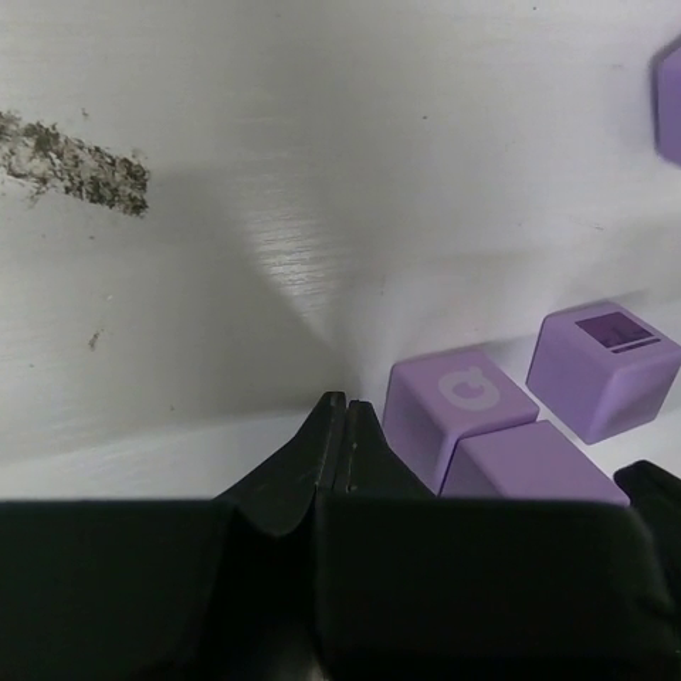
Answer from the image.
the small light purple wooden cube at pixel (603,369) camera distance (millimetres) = 154
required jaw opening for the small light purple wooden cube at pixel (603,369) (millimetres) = 43
